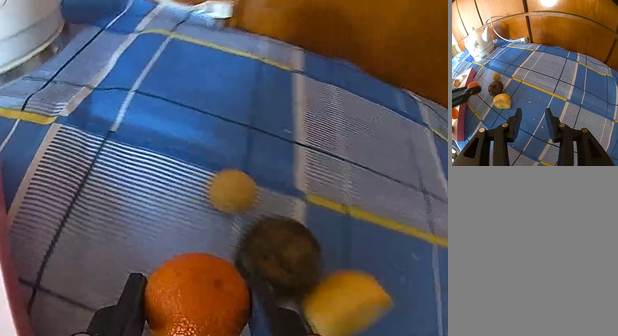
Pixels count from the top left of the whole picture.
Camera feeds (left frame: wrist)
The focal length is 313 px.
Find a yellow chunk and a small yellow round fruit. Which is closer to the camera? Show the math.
Yellow chunk: at (344, 308), depth ≈ 14.2 cm
Small yellow round fruit: at (231, 191), depth ≈ 17.3 cm
Depths: 14.2 < 17.3
Answer: yellow chunk
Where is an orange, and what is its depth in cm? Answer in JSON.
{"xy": [197, 303], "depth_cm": 9.0}
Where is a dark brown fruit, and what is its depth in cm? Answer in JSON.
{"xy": [278, 257], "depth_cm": 15.0}
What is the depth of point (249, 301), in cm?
10.0
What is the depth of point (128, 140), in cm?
20.1
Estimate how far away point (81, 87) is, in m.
0.226
